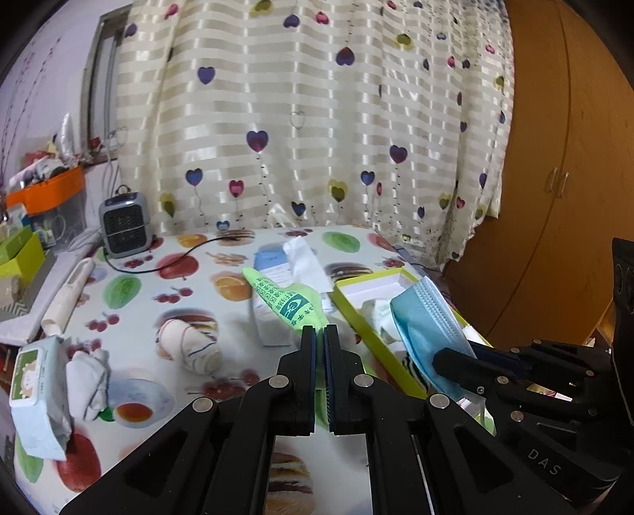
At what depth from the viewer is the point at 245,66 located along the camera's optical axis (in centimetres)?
45.3

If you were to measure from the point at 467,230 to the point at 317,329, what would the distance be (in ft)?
3.251

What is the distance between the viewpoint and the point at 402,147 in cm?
71.4

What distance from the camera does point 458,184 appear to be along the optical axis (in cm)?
83.8

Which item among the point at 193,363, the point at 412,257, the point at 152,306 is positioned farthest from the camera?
the point at 412,257

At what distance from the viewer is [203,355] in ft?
0.758

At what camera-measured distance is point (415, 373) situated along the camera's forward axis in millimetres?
246

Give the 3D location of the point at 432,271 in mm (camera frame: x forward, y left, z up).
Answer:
(901, -466, -8)

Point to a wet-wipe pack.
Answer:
[36,392]

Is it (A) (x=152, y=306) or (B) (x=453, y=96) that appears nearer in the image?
(A) (x=152, y=306)

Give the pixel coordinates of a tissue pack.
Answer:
(277, 277)

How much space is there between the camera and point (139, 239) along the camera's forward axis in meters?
0.423

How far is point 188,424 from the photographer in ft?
0.177

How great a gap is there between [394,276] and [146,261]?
50.3 centimetres

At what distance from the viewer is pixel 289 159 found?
62.5cm

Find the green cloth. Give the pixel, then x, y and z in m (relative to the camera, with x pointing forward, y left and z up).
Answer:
(289,301), at (0.137, 0.015, -0.018)

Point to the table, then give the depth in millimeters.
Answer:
[131, 285], 352 millimeters

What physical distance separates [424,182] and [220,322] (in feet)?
2.682

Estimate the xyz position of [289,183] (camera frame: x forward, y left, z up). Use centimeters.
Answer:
(67.2, 7.7, 24.8)

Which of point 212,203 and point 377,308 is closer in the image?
point 377,308

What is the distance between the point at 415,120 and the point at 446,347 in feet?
2.646
